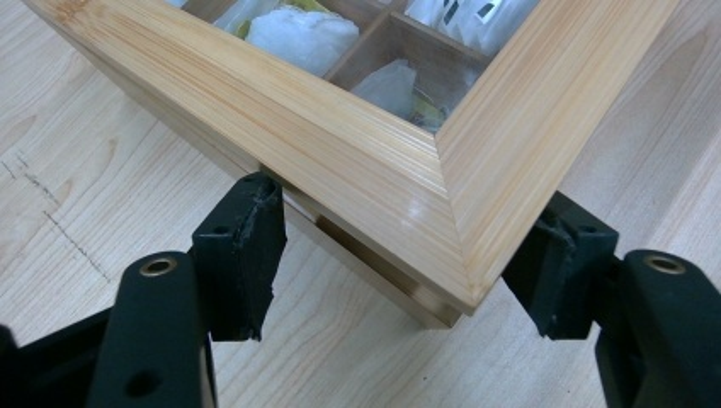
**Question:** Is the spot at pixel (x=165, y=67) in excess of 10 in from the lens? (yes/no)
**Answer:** no

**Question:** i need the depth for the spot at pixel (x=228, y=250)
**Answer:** 3.0 in

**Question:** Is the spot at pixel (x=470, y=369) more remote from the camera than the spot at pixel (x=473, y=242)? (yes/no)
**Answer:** yes

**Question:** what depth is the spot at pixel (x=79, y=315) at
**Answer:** 7.3 in

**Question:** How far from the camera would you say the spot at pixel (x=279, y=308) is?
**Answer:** 7.0 in

